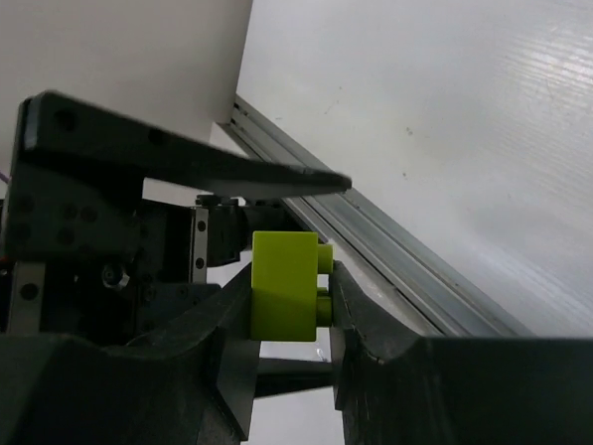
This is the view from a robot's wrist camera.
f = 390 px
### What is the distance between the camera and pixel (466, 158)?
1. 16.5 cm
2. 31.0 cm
2. 31.0 cm

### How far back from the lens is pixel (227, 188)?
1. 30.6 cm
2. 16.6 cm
2. 16.6 cm

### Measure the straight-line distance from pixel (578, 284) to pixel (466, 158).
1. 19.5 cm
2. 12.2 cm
2. 12.2 cm

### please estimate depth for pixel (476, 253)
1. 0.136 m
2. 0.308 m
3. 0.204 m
2. 0.308 m

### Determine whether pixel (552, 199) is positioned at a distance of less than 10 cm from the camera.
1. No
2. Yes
1. No

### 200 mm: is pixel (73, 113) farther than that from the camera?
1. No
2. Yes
1. No

